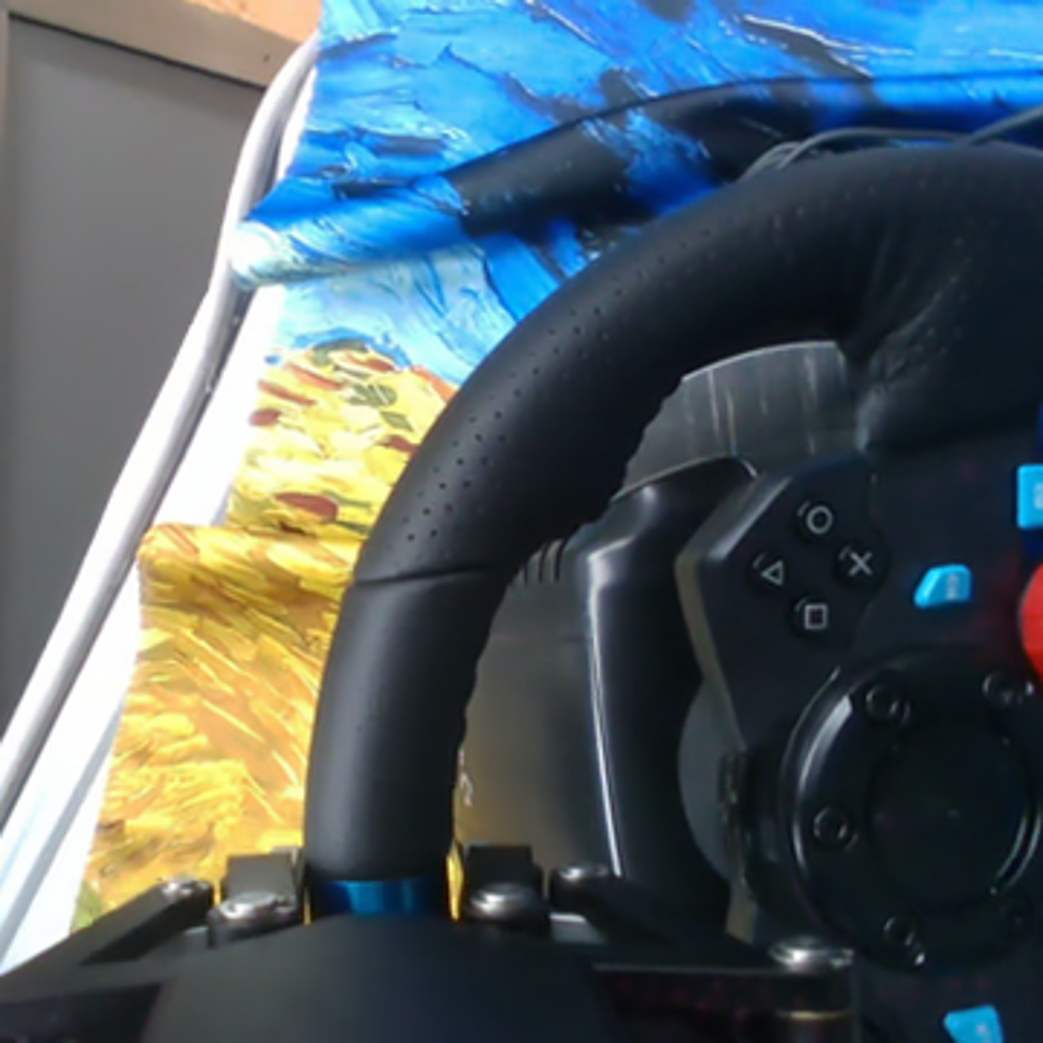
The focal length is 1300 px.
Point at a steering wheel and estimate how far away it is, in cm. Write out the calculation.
Pixel: (945, 259)
Opposite edges: (786, 921), (955, 148)
Span in pixels = √((955 − 786)² + (921 − 148)²) = 791 px
Physical span ≈ 16.1 cm
Distance = focal length × physical span ÷ span in pixels = 1300 × 16.1 ÷ 791 = 26.5 cm
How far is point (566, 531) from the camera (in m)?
0.25
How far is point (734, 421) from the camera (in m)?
0.30
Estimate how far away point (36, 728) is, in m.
0.67
